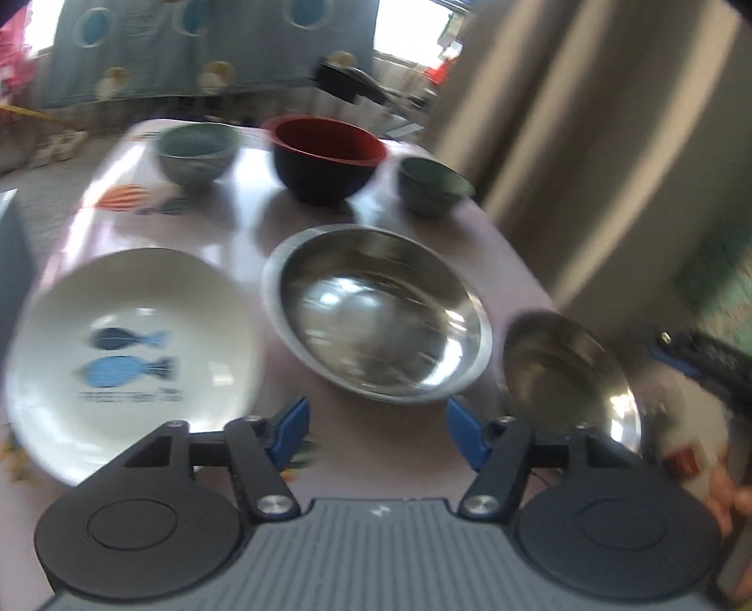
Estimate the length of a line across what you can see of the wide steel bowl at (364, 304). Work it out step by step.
Real size ≈ 19.3 cm
Edge pixels: (265, 267), (488, 359)
Size in pixels = √((488 − 265)² + (359 − 267)²) = 241 px
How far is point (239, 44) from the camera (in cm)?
113.3
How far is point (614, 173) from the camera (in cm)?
69.3
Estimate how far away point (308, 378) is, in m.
0.258
